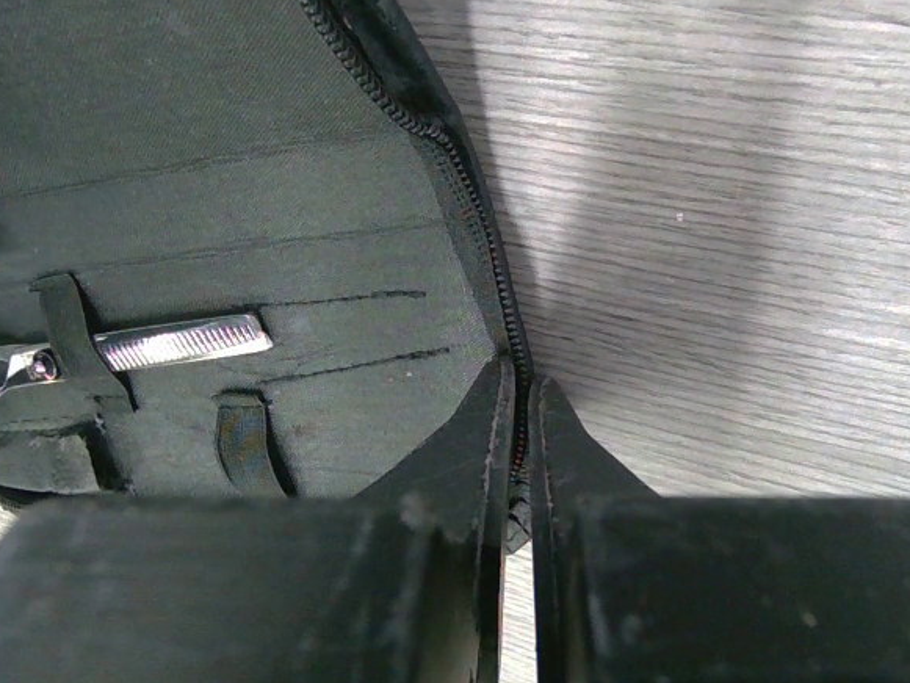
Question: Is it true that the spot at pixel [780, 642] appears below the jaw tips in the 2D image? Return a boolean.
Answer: True

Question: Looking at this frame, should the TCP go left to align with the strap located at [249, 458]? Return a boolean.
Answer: True

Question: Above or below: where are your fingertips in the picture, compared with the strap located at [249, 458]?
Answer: Above

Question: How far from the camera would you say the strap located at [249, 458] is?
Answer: Approximately 18.1 centimetres

